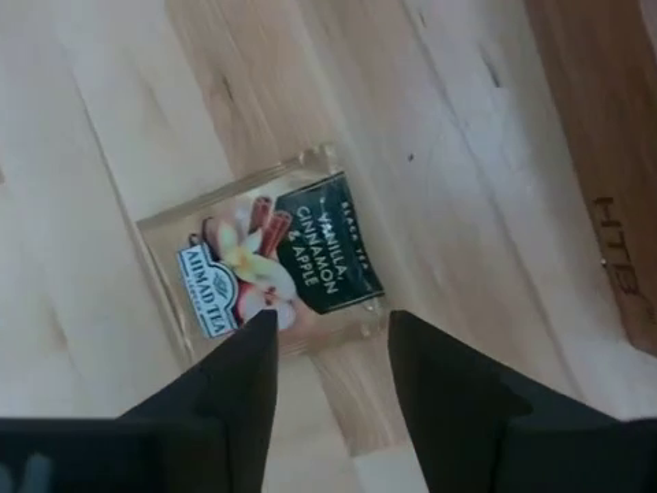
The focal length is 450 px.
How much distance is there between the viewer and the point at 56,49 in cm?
16.3

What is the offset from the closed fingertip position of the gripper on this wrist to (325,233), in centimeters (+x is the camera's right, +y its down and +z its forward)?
(-0.3, -2.4, 4.3)

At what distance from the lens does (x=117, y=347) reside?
0.537 feet

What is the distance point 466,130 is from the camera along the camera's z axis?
0.152 meters

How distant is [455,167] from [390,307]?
2.04 inches

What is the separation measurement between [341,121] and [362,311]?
0.217 feet

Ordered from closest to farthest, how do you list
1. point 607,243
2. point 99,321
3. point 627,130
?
point 627,130
point 607,243
point 99,321

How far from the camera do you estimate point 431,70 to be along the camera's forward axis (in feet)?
0.501

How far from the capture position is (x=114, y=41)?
0.162m

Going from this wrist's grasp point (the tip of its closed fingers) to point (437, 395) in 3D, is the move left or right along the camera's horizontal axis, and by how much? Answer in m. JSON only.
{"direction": "right", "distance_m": 0.018}

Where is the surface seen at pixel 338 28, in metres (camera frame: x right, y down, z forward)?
(0.003, -0.076, 0.155)

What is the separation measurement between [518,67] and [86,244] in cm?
16.6

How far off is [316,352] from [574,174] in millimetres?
103

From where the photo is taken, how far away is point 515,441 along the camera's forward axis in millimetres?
58

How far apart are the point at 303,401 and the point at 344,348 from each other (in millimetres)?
25

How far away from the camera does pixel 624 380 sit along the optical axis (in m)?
0.150

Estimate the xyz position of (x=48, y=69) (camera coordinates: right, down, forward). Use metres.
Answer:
(-0.109, -0.069, 0.164)

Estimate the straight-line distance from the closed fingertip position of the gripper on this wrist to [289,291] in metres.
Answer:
0.047

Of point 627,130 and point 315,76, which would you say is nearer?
point 627,130

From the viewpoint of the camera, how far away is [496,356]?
15.3 cm

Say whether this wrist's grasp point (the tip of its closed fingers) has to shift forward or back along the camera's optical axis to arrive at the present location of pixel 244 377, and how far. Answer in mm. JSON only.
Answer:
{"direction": "back", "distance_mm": 40}

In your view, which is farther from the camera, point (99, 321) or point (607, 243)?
point (99, 321)

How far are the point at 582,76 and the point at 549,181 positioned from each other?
3.4 cm

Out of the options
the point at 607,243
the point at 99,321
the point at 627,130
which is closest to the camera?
the point at 627,130

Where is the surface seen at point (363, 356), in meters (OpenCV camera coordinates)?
(0.012, 0.039, 0.156)

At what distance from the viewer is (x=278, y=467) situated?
160 mm

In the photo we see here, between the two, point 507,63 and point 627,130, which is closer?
point 627,130
